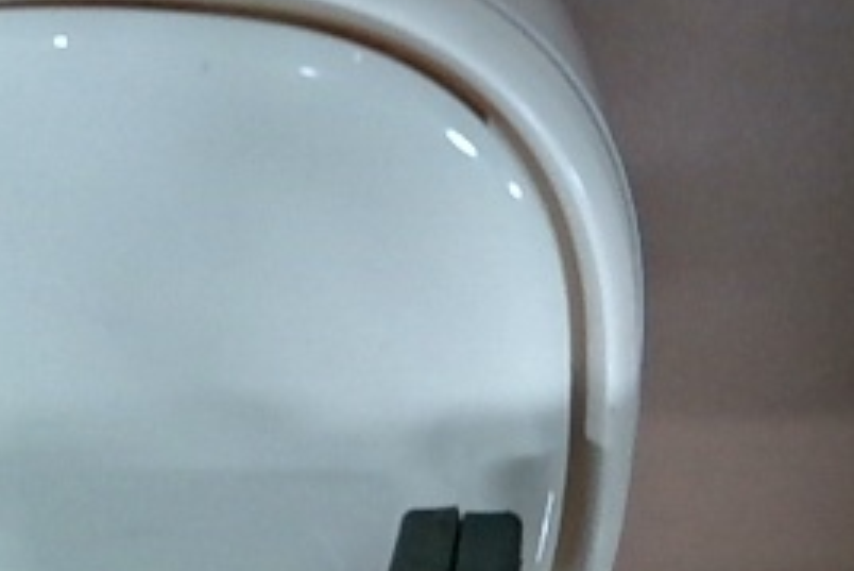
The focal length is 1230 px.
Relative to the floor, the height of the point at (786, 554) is 0.0 inches.
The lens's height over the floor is 11.4 inches.
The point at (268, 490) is 5.4 inches above the floor.
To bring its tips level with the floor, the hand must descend 6.0 inches.
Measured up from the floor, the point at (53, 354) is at 5.4 inches.
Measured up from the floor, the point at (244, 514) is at 5.4 inches.
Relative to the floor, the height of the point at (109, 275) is 5.3 inches.
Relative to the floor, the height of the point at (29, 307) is 5.4 inches.
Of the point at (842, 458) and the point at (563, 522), the point at (842, 458) is lower.
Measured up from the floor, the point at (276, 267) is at 5.3 inches.
